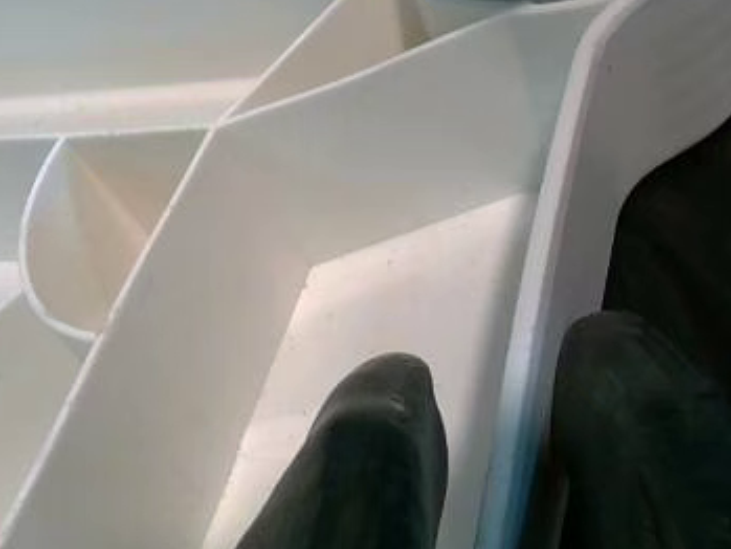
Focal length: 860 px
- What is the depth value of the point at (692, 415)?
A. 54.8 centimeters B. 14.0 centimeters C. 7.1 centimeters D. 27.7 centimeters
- C.
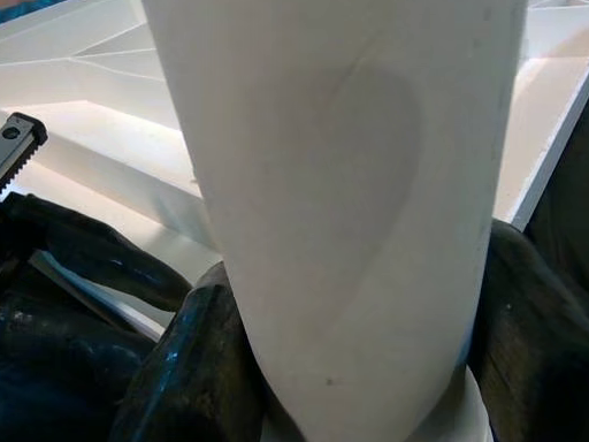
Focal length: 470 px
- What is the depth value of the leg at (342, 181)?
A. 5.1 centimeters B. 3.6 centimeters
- A.
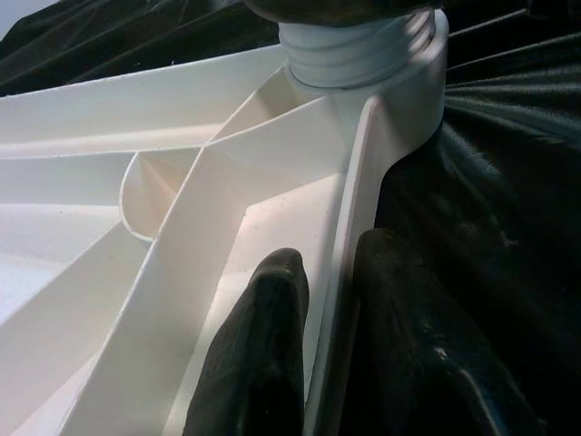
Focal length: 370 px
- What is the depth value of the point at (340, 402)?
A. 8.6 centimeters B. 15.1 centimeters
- A.
